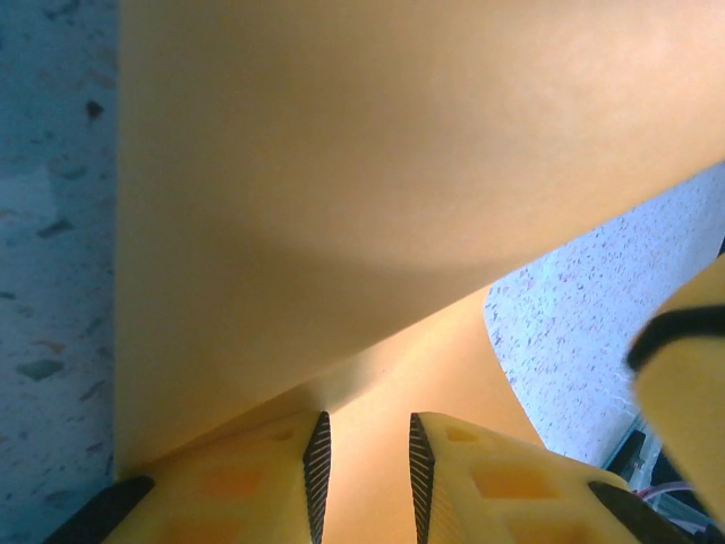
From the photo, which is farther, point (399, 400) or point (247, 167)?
point (399, 400)

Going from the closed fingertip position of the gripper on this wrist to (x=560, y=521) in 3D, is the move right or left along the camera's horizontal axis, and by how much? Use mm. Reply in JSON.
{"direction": "right", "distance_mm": 24}

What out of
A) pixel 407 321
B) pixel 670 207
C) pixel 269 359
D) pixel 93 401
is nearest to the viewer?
pixel 93 401

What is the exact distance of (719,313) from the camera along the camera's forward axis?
64mm

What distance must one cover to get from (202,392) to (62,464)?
0.020m

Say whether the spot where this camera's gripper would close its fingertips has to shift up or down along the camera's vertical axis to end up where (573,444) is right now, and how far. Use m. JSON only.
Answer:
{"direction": "down", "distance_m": 0.072}

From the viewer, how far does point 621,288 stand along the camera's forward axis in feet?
0.761

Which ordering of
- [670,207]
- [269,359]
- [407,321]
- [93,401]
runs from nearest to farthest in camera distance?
1. [93,401]
2. [269,359]
3. [407,321]
4. [670,207]

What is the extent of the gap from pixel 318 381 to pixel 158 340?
1.42 inches

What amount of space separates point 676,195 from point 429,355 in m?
0.224

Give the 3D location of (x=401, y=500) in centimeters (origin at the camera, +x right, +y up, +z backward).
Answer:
(1.1, -6.6, -12.7)

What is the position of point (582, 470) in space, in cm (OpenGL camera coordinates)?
(3.3, -2.9, -6.4)

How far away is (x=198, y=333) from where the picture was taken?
68mm

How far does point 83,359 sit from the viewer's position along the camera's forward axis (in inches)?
2.23

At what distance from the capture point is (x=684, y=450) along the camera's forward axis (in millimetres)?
65

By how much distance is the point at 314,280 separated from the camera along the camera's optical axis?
0.265 ft

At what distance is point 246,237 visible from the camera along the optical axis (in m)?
0.069

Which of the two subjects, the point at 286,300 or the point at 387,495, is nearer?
the point at 286,300

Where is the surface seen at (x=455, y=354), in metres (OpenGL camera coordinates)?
(0.027, -0.024, -0.127)

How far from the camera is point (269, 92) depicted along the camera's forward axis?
0.064m

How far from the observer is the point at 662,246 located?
0.881 ft

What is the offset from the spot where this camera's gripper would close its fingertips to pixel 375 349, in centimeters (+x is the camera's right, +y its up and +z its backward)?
(0.2, 1.6, -0.8)

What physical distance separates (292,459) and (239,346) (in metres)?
0.020

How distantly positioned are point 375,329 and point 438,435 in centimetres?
2.9

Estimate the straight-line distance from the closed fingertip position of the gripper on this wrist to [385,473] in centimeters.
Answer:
3.2

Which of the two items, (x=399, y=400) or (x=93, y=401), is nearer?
(x=93, y=401)

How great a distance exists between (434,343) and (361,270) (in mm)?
44
